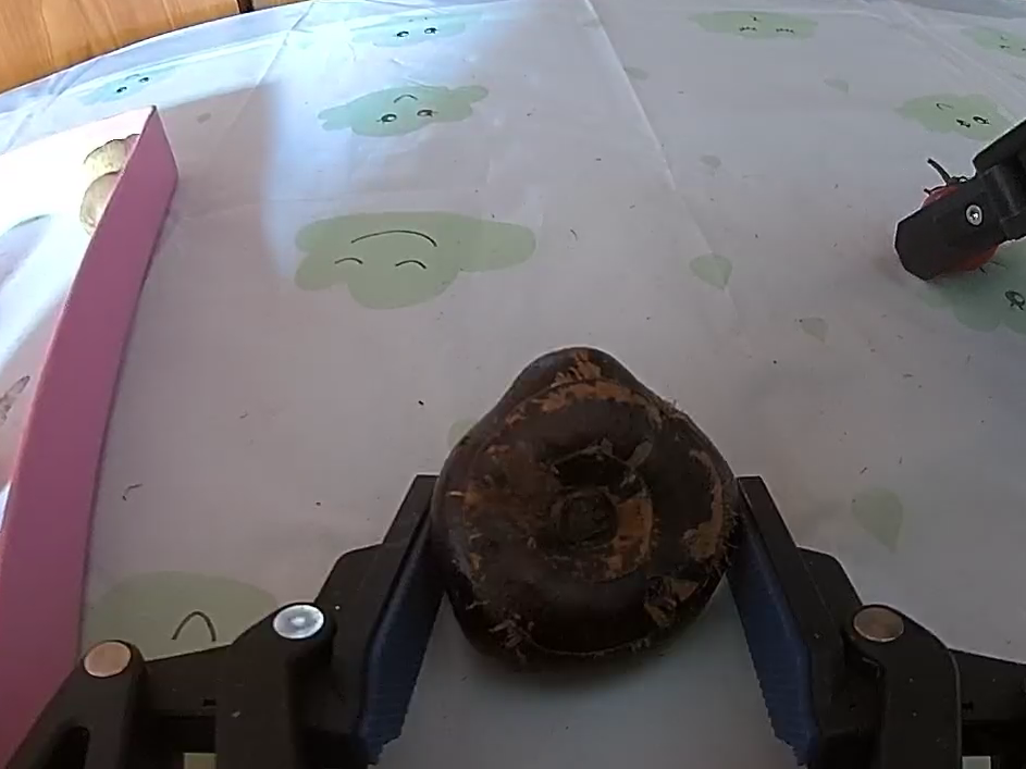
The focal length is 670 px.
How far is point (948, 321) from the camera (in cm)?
16.1
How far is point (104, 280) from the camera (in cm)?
14.0
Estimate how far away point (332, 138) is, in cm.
23.1
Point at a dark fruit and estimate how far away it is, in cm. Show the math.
Pixel: (582, 524)
Endpoints: (470, 430), (686, 624)
Apparent size = √((686 − 470)² + (624 − 430)²) = 290 px
Physical size ≈ 4.4 cm
Depth = focal length × physical size ÷ apparent size = 670 × 4.4 ÷ 290 = 10.2 cm
